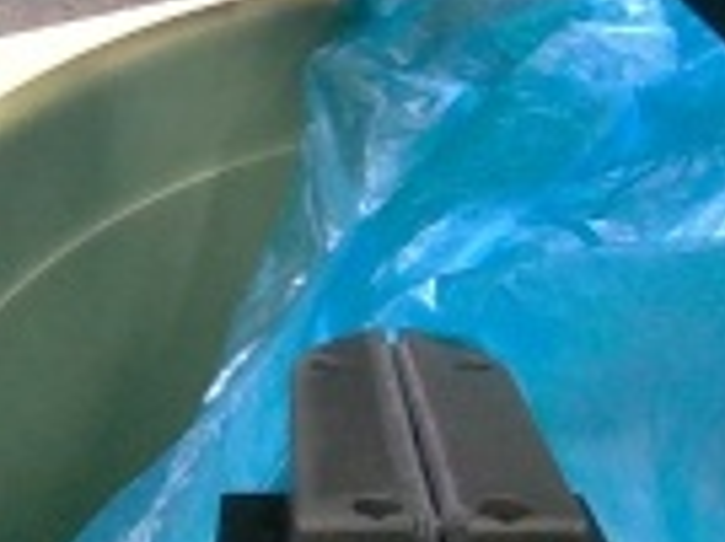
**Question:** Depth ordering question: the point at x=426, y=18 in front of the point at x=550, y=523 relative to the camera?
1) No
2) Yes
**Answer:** 1) No

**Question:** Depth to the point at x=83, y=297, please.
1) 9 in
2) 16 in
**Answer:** 1) 9 in

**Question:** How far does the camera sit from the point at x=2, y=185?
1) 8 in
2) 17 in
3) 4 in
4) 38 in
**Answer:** 1) 8 in

